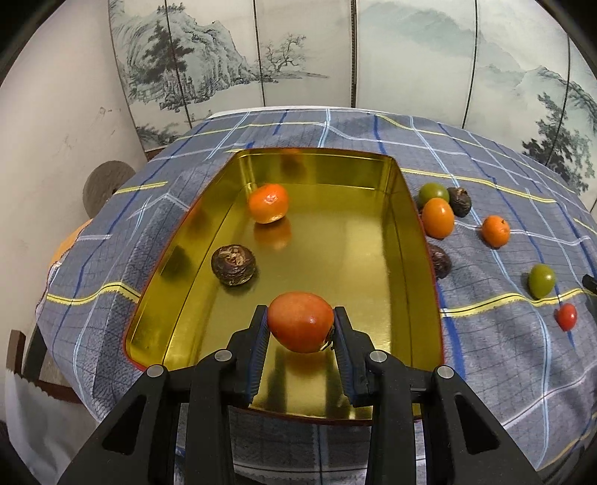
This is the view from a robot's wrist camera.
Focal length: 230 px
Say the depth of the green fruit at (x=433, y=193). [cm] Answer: 20.4
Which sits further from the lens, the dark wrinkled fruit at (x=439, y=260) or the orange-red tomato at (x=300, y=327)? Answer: dark wrinkled fruit
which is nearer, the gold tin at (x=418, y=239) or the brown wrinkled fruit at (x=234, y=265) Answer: gold tin
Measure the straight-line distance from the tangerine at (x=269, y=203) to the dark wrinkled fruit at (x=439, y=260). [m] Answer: 0.150
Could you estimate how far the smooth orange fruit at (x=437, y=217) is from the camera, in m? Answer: 0.183
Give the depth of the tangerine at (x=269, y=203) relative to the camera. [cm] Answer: 19.7
